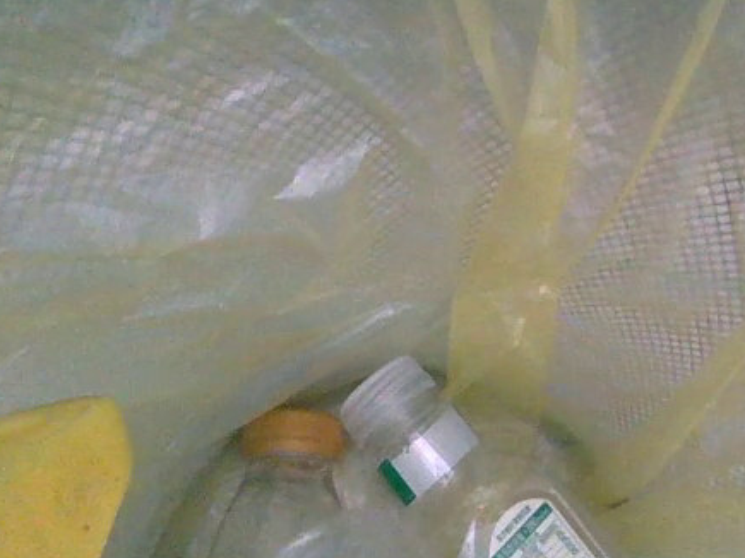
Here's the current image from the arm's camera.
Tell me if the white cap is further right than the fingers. No
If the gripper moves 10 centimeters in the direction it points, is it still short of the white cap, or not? Yes
